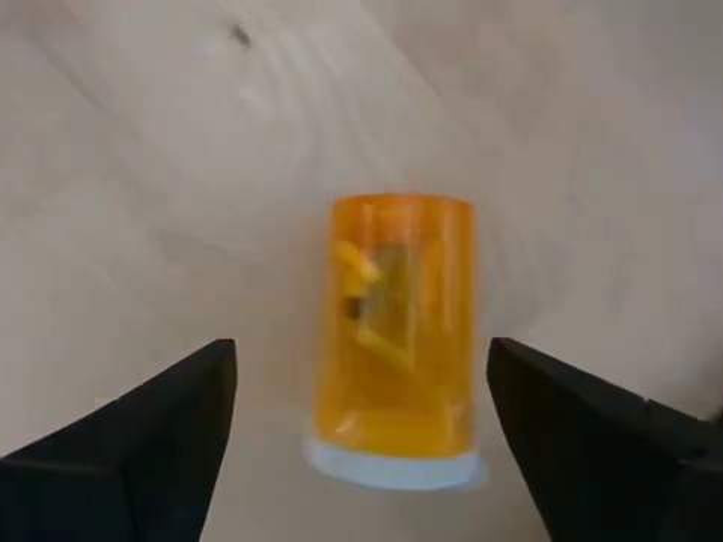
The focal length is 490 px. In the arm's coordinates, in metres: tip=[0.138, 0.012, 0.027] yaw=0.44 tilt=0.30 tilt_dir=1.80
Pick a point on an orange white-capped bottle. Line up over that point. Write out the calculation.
Orange white-capped bottle: pixel (393, 437)
Spot straight below the gripper: (350, 340)
Offset right in the image ≈ 0.011 m
Offset up in the image ≈ -0.025 m
Image right, in the arm's axes = (cos(yaw), sin(yaw)) = (cos(0.44), sin(0.44)) = (0.905, 0.426)
Image up, in the arm's axes = (-sin(yaw), cos(yaw)) = (-0.426, 0.905)
Move = offset right * image right + offset up * image up = 0.011 * (0.905, 0.426) + (-0.025) * (-0.426, 0.905) = (0.021, -0.018) m
Target = tip + move = (0.138, 0.012) + (0.021, -0.018) = (0.159, -0.006) m
Length of the move = sqrt(0.021^2 + (-0.018)^2) = 0.028 m
Lined up before the move (within 0.02 m)? 0.028 >= 0.02, so no
